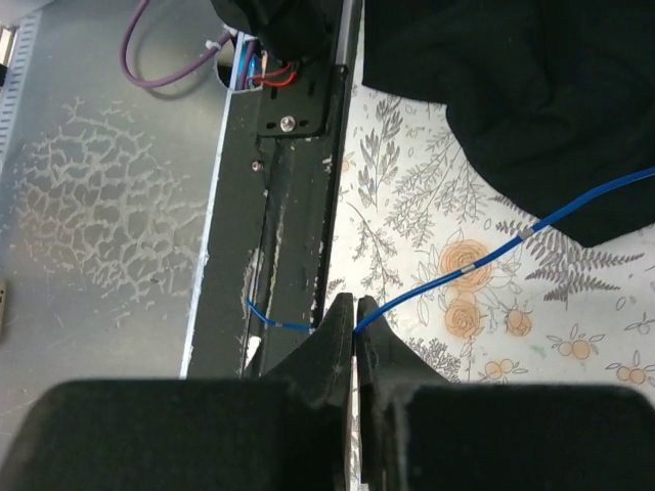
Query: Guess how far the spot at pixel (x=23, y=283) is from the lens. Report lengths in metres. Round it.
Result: 0.53m
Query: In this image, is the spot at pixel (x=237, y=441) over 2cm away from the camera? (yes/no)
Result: yes
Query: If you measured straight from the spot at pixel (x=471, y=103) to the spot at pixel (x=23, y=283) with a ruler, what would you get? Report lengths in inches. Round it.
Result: 21in
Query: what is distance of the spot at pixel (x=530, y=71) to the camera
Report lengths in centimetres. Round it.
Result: 29cm
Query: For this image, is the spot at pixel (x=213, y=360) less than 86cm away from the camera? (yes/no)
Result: yes
